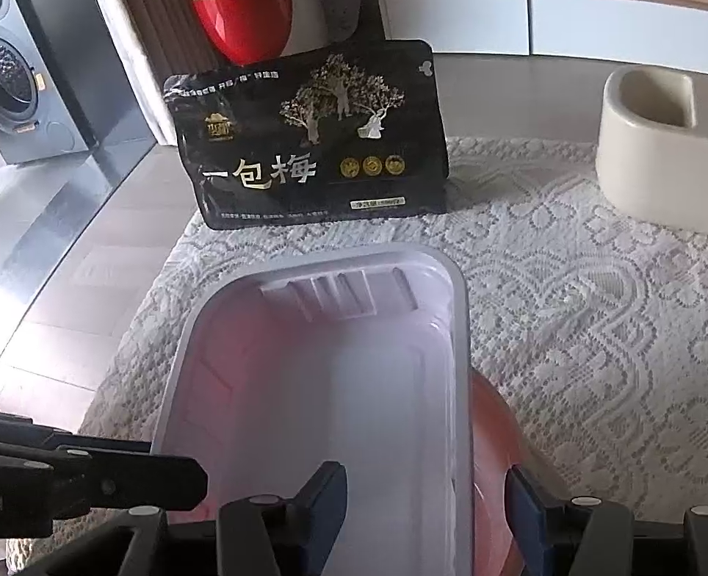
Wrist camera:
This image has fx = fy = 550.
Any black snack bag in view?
yes
